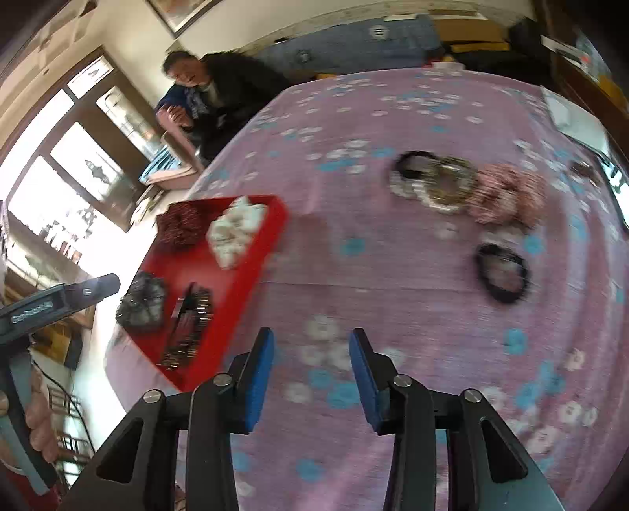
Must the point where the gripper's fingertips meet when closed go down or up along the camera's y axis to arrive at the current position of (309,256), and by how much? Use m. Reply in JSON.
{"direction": "up", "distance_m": 0.051}

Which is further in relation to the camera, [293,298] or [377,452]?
[293,298]

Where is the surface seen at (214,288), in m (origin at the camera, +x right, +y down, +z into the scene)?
(-0.117, 0.021, 0.277)

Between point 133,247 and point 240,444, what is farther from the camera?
point 133,247

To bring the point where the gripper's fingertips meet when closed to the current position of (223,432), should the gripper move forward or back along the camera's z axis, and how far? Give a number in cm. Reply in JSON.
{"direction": "back", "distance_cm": 7.6}

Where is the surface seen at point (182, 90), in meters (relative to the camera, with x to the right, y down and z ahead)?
(-0.852, -1.204, 1.109)

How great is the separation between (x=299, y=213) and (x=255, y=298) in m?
0.114

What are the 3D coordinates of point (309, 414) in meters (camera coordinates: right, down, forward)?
(0.000, 0.117, 0.173)

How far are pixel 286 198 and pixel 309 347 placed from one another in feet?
0.654

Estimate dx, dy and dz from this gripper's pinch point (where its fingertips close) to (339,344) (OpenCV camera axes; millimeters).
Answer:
(23, 25, 65)

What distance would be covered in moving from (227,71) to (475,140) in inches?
49.49

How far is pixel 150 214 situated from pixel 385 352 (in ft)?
10.657

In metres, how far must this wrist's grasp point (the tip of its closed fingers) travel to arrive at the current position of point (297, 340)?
0.086

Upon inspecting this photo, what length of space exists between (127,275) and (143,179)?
1.281m

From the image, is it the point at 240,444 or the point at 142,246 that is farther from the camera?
the point at 142,246

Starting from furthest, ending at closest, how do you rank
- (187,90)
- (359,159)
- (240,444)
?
(187,90)
(359,159)
(240,444)

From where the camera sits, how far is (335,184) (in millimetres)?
289

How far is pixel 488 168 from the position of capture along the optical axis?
0.615 feet

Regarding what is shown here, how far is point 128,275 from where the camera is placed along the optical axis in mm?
2088

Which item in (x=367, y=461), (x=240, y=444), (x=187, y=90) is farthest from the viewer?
(x=187, y=90)

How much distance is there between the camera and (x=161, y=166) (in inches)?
82.25

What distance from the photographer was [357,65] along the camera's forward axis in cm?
109.0

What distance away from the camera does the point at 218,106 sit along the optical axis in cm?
105.6

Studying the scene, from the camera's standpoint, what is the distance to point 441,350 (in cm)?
15.9

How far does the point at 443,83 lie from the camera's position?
1.114ft

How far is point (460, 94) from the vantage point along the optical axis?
302mm

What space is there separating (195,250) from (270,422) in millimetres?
259
